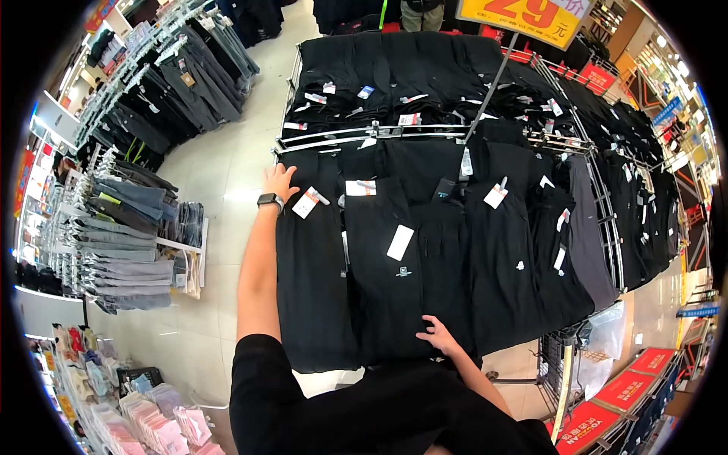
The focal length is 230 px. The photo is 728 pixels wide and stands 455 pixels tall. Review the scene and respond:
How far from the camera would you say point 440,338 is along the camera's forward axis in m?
0.572

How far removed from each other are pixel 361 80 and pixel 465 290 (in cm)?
102.8

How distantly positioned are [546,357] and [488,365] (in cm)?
76.0

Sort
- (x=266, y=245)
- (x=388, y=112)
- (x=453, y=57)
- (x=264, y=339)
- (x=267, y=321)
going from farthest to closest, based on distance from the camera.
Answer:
(x=453, y=57), (x=388, y=112), (x=266, y=245), (x=267, y=321), (x=264, y=339)

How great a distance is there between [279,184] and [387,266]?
1.281 feet

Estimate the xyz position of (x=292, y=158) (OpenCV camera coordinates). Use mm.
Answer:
(-295, -286, 792)

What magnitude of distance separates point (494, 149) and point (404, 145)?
0.299m

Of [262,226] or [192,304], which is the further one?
[192,304]

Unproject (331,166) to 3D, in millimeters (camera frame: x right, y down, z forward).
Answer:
(-142, -239, 773)

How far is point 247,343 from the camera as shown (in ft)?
0.847

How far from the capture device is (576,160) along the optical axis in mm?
665

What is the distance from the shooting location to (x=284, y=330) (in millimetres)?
608

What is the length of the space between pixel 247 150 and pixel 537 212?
229.3cm

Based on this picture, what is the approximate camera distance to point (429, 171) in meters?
0.713

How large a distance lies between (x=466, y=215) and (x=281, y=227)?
21.89 inches

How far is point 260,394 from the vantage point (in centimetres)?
20.4

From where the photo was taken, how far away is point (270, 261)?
1.323ft

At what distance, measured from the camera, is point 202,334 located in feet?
4.848

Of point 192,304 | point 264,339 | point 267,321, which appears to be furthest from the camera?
point 192,304

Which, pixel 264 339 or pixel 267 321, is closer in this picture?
pixel 264 339

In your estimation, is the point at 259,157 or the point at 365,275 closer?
the point at 365,275

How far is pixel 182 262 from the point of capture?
151.5 centimetres

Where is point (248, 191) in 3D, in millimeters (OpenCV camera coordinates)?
(-1077, -390, 1796)
